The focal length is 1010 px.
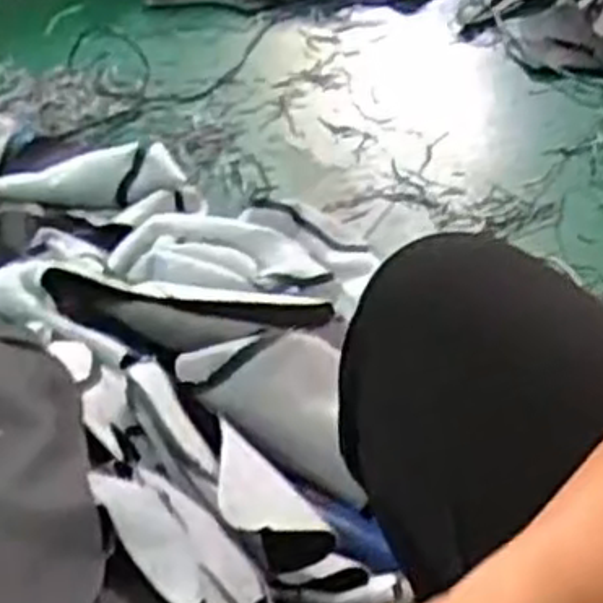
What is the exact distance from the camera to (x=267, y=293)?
1.082 meters

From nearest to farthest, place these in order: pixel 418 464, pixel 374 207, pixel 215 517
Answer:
1. pixel 418 464
2. pixel 215 517
3. pixel 374 207

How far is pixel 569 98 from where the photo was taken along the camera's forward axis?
1393 mm

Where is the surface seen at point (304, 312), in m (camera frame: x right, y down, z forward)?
(0.005, 0.011, 1.077)

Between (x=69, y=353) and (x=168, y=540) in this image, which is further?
(x=69, y=353)

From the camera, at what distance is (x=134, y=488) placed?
29.93 inches

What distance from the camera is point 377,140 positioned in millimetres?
1367

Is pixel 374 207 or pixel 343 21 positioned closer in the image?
pixel 374 207

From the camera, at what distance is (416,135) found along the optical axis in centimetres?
137.8

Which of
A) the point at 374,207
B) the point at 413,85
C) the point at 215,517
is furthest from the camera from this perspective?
the point at 413,85

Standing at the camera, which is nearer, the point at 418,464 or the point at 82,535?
the point at 418,464

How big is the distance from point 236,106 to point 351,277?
1.388 ft

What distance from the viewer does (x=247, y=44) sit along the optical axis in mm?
1566

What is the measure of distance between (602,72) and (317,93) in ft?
1.389

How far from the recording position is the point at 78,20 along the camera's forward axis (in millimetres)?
1565

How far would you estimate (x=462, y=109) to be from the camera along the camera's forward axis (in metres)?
1.414

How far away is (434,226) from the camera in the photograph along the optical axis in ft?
4.081

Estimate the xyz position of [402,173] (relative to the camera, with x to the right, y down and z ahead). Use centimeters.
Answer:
(13.3, -17.0, 132.0)

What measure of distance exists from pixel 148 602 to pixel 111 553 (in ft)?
0.140

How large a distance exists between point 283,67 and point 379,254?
441 millimetres

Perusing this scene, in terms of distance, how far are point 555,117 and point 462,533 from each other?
93.9 centimetres

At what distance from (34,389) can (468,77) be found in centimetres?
90.5

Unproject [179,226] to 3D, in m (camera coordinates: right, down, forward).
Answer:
(-0.132, -0.084, 1.135)
